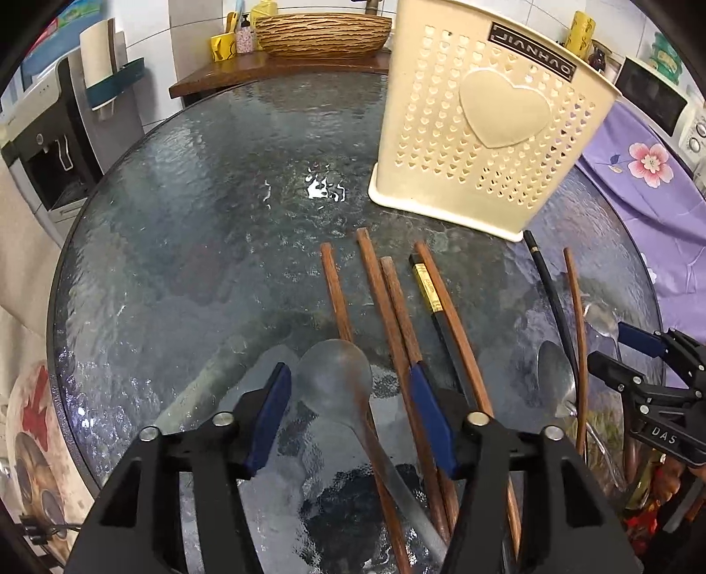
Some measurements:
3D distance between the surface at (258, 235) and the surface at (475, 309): 14.8 centimetres
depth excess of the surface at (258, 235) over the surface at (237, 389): 5.0 centimetres
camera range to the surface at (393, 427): 11.9 centimetres
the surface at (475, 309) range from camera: 15.6 centimetres
